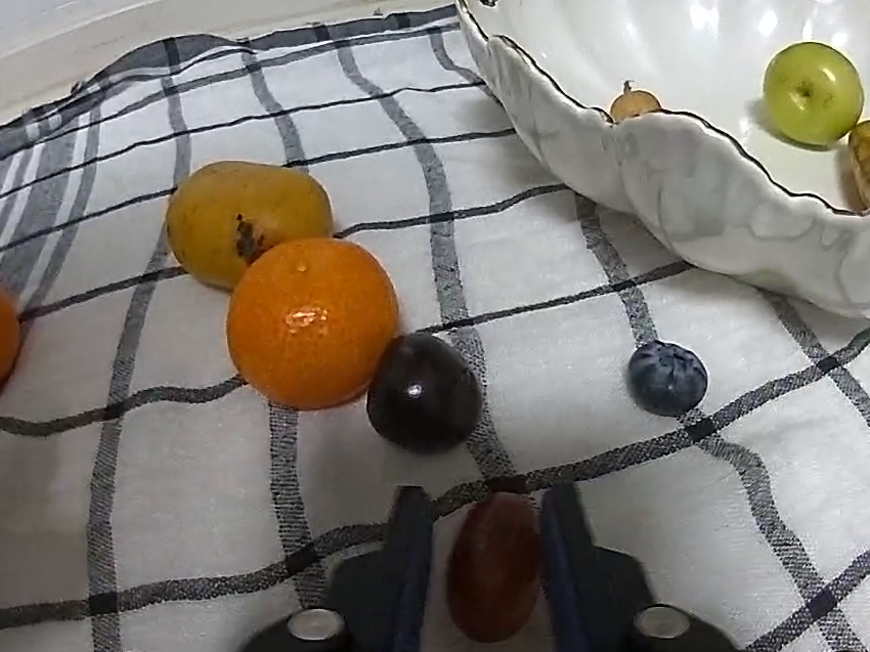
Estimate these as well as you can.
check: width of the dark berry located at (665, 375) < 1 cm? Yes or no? No
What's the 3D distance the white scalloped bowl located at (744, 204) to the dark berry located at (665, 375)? Approx. 4.7 cm
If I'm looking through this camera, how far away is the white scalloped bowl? Approx. 13.6 cm
